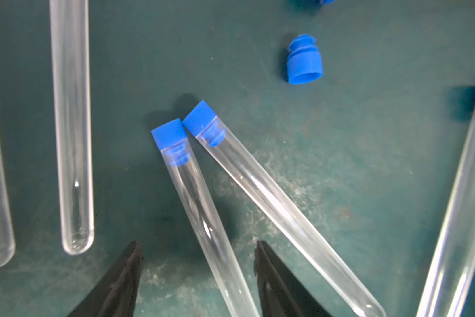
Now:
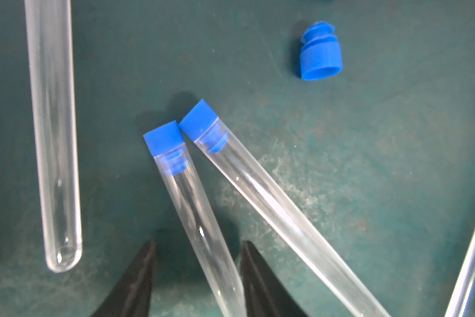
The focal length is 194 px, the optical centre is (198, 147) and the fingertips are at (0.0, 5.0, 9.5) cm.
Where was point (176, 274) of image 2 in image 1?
[179, 258]
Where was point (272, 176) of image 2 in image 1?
[265, 169]
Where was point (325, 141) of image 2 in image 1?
[310, 138]
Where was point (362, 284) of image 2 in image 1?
[348, 269]
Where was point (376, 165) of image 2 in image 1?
[356, 159]
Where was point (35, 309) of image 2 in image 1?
[49, 293]
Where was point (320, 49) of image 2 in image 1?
[304, 57]
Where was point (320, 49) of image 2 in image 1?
[303, 57]
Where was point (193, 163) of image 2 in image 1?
[195, 156]
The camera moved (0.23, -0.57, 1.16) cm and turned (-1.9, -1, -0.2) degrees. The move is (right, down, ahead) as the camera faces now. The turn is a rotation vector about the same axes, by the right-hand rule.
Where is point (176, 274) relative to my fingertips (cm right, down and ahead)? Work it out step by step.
In image 1: (179, 258)
Lens distortion: small
Corrected for the turn = (179, 258) rotated by (1.9, 1, 0.2) degrees = (182, 249)
Disparity in y = 249 − 274 = -25 px
Pixels from centre = 249 − 147 = 102 px
Depth = (focal length × move down − pixels from centre × move ahead) ÷ disparity = (194 × (-0.57) − 102 × 1.16) ÷ (-25) = (-110.58 − 118.32) ÷ (-25) = -228.9 ÷ (-25) = 9.2 cm
Right of the camera ≈ -1.0 cm
Down from the camera ≈ 5.6 cm
Offset = (right, down, depth) − fingertips = (-1.0, 5.6, 9.2) − (0.0, 5.0, 9.5) = (-1.0, 0.6, -0.3) cm
Is that point where the fingertips would close? yes
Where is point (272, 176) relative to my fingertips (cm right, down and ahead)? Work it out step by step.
In image 1: (265, 169)
Lens distortion: small
Corrected for the turn = (265, 169) rotated by (1.9, 1, 0.2) degrees = (269, 163)
Disparity in y = 163 − 176 = -13 px
Pixels from centre = 163 − 147 = 16 px
Depth = (focal length × move down − pixels from centre × move ahead) ÷ disparity = (194 × (-0.57) − 16 × 1.16) ÷ (-13) = (-110.58 − 18.56) ÷ (-13) = -129.14 ÷ (-13) = 9.9 cm
Right of the camera = (x − centre x) × depth ÷ focal length = (272 − 198) × 9.9 ÷ 194 = 3.8 cm
Down from the camera = (y − centre y) × depth ÷ focal length = (176 − 147) × 9.9 ÷ 194 = 1.5 cm
Offset = (right, down, depth) − fingertips = (3.8, 1.5, 9.9) − (0.0, 5.0, 9.5) = (3.8, -3.5, 0.4) cm
Is that point where the fingertips would close? no
